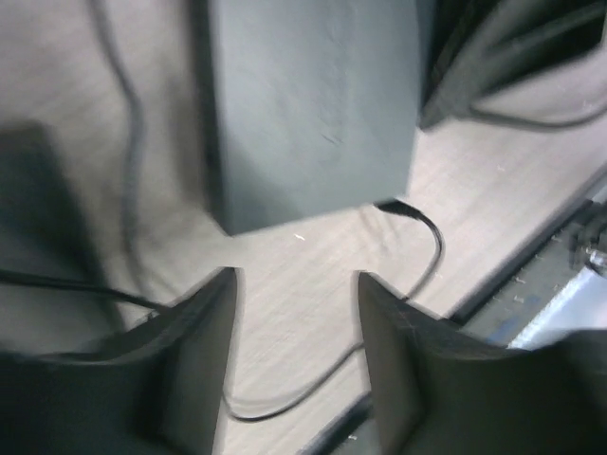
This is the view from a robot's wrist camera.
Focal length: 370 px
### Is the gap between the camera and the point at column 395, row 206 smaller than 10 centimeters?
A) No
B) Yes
A)

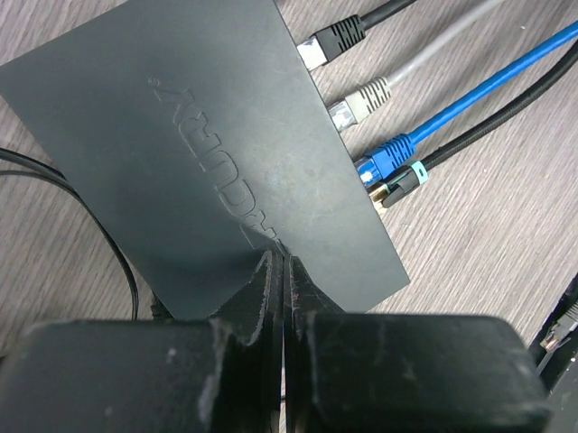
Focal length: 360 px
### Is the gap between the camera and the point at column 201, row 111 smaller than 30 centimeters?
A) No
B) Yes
B)

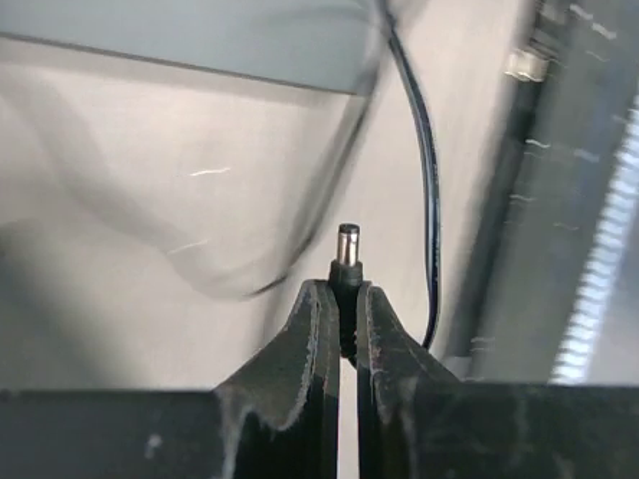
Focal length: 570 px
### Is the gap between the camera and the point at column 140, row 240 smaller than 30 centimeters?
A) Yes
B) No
A)

